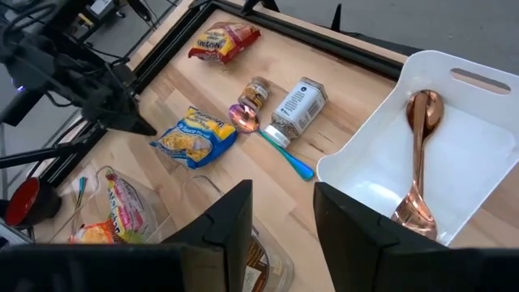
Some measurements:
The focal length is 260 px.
**Question:** If the teal-handled spoon located at (303,169) is dragged toward the copper spoon located at (426,108), which side of the teal-handled spoon located at (303,169) leads, left or right?
**Answer:** right

**Question:** Suppose the copper spoon located at (426,108) was accidentally set down in the spice jar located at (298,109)'s spot. To return it, should it go left or right in this view?
**Answer:** right

**Question:** Would cropping away the right half of this picture keep the part of the white tray located at (471,148) in view?
**Answer:** no

